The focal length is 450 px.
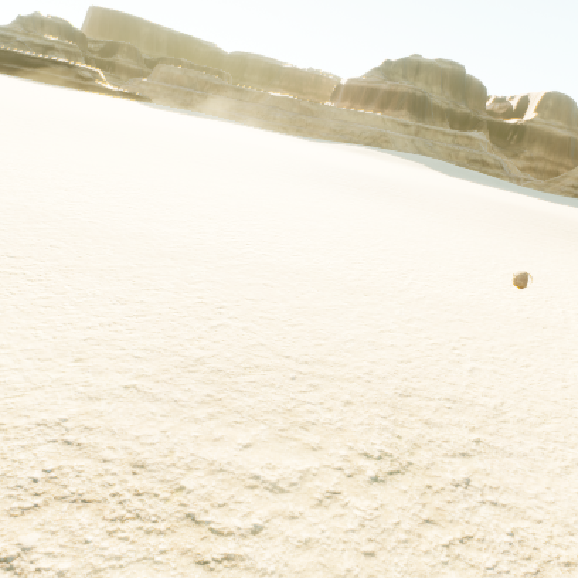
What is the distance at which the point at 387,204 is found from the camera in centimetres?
2180

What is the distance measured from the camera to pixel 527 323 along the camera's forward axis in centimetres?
899

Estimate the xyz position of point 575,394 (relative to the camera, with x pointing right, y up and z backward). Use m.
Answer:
(4.14, -1.49, -6.49)

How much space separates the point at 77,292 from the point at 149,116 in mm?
53468

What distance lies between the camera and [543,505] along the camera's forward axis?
4310 millimetres

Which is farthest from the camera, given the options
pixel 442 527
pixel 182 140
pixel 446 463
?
pixel 182 140

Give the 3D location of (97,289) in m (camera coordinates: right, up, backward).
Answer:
(-2.74, 0.03, -6.80)

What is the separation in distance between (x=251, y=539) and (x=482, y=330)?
6068mm

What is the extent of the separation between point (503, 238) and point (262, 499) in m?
18.2

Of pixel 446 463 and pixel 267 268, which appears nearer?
pixel 446 463

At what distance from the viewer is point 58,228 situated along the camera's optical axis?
8985 mm

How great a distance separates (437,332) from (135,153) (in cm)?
1786

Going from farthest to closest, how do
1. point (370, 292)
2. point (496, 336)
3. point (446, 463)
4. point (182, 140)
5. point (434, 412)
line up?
point (182, 140)
point (370, 292)
point (496, 336)
point (434, 412)
point (446, 463)

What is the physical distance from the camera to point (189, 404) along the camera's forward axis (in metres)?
4.76

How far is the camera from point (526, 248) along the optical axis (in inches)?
694

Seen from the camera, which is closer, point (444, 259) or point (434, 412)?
point (434, 412)

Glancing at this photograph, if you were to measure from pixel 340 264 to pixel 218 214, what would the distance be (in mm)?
4189

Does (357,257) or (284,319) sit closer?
(284,319)

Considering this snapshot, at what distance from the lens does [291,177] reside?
2432 centimetres

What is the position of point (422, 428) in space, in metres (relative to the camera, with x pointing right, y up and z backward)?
(1.47, -1.49, -5.08)

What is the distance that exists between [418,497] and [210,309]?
153 inches

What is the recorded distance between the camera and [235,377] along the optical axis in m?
5.35

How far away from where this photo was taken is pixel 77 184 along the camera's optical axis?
12749 millimetres
